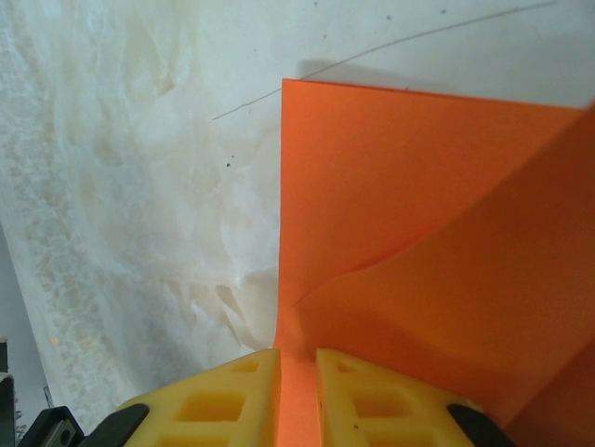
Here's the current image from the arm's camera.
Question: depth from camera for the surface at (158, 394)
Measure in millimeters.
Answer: approx. 67 mm

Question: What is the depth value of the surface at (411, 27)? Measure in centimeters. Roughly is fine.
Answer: approx. 6 cm

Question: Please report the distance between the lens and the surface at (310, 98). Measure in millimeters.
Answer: approx. 74 mm

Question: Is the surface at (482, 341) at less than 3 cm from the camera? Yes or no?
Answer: no

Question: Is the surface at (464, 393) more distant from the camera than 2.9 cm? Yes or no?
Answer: yes

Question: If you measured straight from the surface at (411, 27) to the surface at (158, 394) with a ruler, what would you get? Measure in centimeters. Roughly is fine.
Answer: approx. 8 cm

